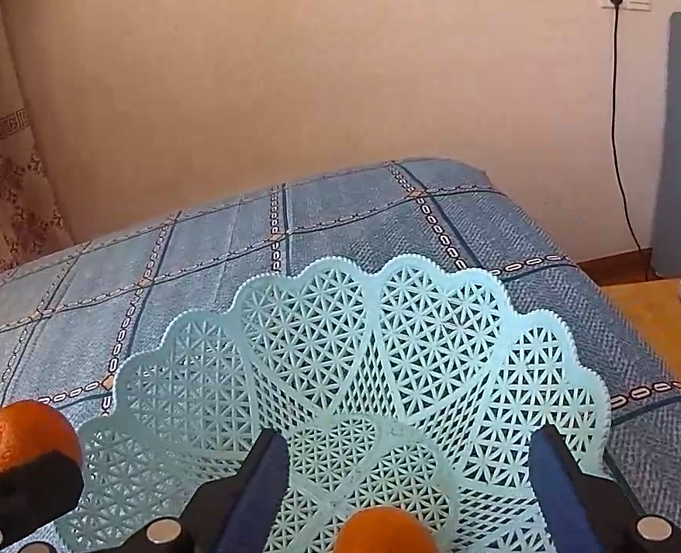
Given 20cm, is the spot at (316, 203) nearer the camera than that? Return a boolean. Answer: False
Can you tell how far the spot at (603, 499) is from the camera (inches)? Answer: 2.9in
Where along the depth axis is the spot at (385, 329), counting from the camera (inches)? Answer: 9.3in
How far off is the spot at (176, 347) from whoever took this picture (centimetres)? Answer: 23.6cm
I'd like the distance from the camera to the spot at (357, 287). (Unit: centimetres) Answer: 24.5cm
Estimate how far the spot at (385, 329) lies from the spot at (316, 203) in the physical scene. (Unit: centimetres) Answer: 23.8cm
